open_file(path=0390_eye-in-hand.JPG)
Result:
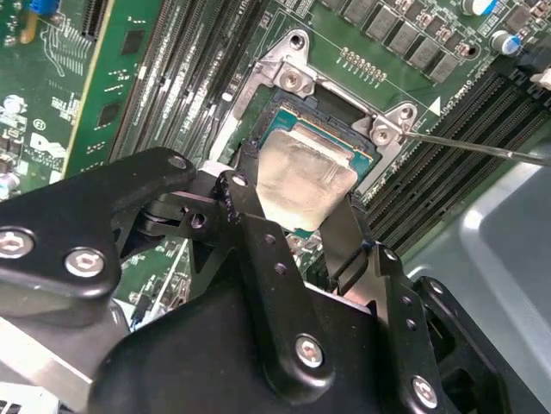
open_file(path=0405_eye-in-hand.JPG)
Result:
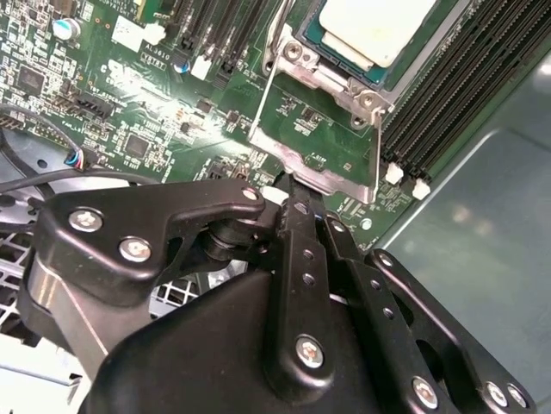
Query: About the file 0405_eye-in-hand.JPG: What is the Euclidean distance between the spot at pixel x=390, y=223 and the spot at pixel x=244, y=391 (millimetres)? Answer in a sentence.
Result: Going straight from the spot at pixel x=390, y=223 to the spot at pixel x=244, y=391 covers 188 mm.
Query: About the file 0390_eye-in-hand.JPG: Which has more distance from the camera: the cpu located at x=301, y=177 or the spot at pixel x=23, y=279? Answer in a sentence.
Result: In terms of distance to the camera, between the spot at pixel x=23, y=279 and the cpu located at x=301, y=177 the larger belongs to the cpu located at x=301, y=177.
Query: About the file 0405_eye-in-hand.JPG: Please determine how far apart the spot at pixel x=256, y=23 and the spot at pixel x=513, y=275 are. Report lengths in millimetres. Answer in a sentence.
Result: The spot at pixel x=256, y=23 and the spot at pixel x=513, y=275 sit about 161 mm from each other.
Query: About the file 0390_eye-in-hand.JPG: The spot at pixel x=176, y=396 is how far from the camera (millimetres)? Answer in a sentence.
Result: The depth of the spot at pixel x=176, y=396 is 51 mm.
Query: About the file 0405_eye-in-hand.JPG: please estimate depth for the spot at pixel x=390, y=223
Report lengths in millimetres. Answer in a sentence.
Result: The distance between the lens and the spot at pixel x=390, y=223 is 224 mm.
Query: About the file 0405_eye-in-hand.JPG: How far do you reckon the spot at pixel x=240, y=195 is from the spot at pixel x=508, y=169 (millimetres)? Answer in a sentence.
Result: Going straight from the spot at pixel x=240, y=195 to the spot at pixel x=508, y=169 covers 139 mm.
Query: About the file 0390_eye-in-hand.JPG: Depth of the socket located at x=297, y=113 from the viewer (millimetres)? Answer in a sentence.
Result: Looking through the camera, the socket located at x=297, y=113 is about 142 mm away.
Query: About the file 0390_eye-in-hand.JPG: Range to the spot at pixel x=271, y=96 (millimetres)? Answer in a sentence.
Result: From the look of it, the spot at pixel x=271, y=96 is 143 mm from the camera.
